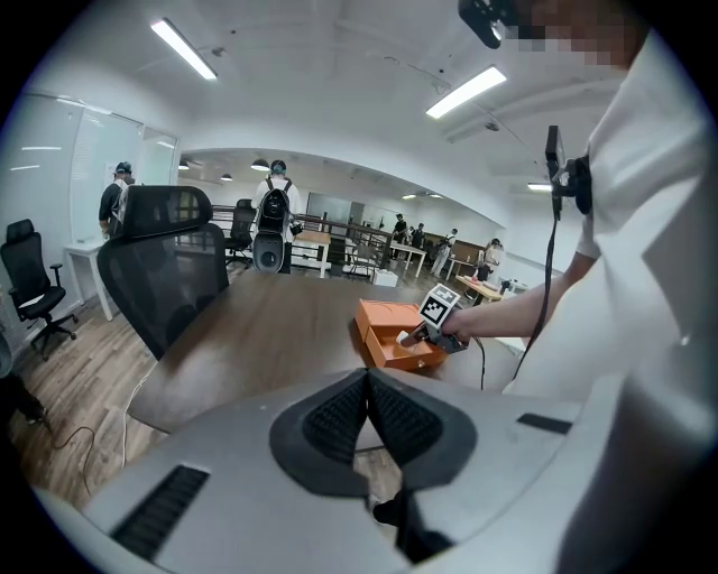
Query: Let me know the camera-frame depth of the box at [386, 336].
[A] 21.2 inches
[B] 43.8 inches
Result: A
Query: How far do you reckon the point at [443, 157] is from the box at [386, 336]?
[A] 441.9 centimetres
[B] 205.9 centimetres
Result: A
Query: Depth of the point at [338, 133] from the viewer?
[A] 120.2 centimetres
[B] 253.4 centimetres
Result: B
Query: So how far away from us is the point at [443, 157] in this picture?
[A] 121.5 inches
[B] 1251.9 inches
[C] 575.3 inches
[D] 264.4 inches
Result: A
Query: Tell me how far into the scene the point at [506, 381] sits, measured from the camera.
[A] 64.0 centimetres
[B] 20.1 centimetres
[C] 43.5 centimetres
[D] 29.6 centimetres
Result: C
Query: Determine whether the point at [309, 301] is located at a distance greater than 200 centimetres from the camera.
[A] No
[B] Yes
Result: A
